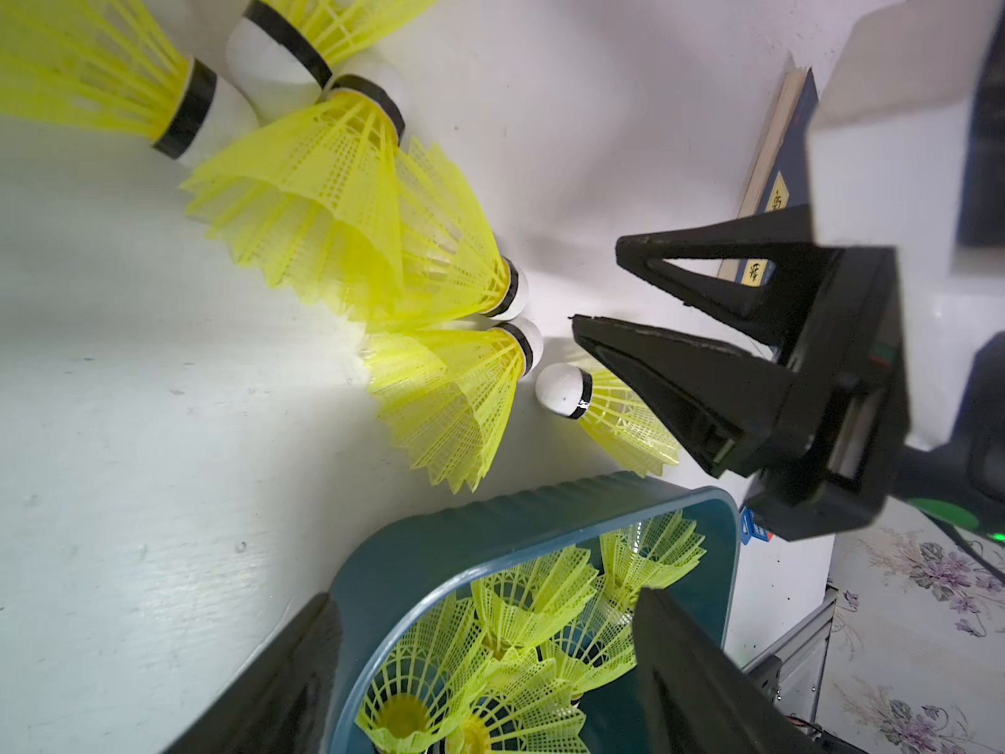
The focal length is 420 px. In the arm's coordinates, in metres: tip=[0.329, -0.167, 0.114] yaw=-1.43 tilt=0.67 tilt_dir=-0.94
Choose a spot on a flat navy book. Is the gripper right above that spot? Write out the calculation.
Flat navy book: pixel (772, 164)
Where the gripper would land: (354, 464)
Offset right in the picture ≈ 0.319 m
Offset up in the picture ≈ 0.155 m
Picture right, in the arm's axes = (cos(yaw), sin(yaw)) = (cos(-1.43), sin(-1.43)) = (0.140, -0.990)
Picture up, in the arm's axes = (-sin(yaw), cos(yaw)) = (0.990, 0.140)
Move = offset right × picture right + offset up × picture up = 0.319 × (0.140, -0.990) + 0.155 × (0.990, 0.140) = (0.198, -0.294) m
Target = tip + move = (0.329, -0.167) + (0.198, -0.294) = (0.527, -0.461) m
Distance to move = √(0.198² + (-0.294)²) = 0.354 m
Lined up (within 0.02 m)? 0.354 ≥ 0.02, so no
